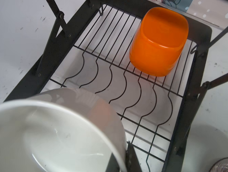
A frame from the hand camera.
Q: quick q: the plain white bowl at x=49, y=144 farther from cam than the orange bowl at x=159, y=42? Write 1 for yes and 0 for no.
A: 0
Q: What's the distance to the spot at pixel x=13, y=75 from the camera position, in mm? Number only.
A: 291
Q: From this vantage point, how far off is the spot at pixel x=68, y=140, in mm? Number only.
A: 118
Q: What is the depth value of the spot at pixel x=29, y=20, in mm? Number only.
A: 343
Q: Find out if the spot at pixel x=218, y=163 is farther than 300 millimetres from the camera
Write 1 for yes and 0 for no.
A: 0
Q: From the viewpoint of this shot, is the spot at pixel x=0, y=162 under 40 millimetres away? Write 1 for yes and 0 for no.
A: 0
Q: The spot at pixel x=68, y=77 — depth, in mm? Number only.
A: 277
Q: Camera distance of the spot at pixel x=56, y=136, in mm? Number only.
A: 117
